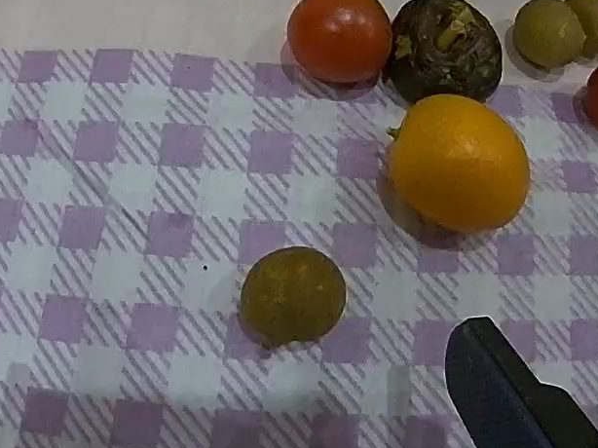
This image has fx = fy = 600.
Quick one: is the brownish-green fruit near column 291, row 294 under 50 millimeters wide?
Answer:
yep
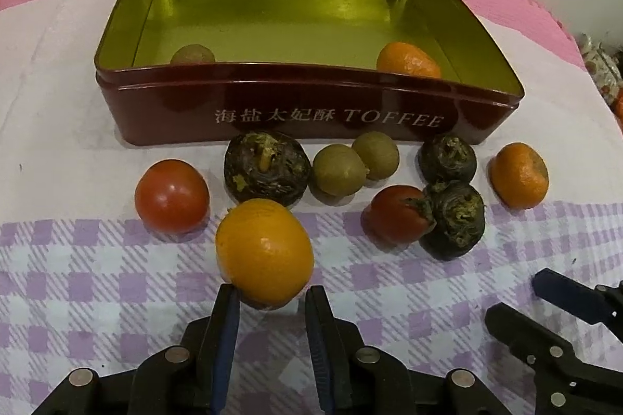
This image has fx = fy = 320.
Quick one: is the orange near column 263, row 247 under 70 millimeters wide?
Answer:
yep
